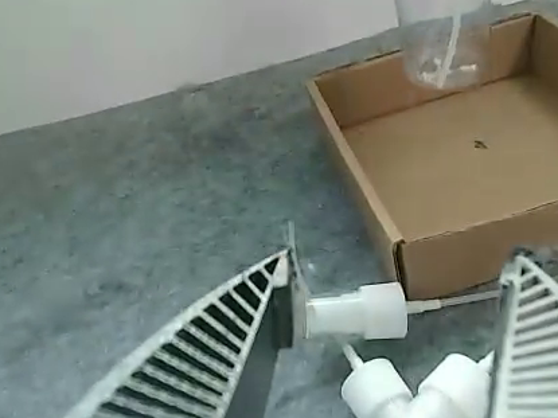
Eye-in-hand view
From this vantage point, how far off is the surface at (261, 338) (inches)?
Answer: 4.5 inches.
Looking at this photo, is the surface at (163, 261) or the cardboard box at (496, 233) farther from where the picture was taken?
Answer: The surface at (163, 261).
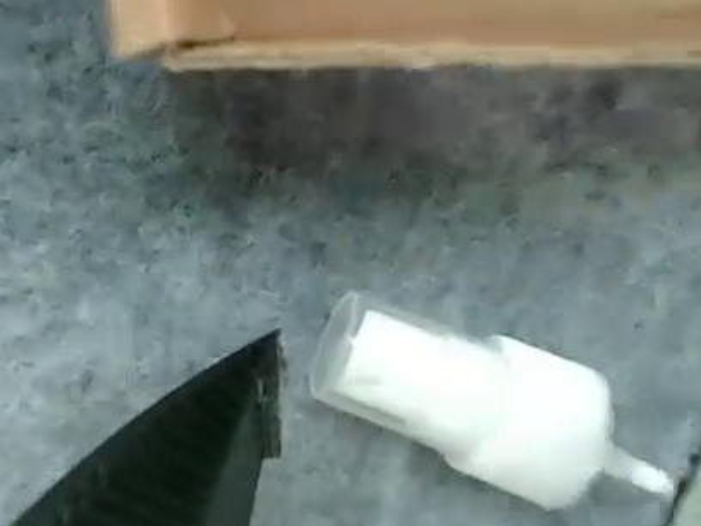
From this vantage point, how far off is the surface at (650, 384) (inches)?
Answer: 5.5 inches.
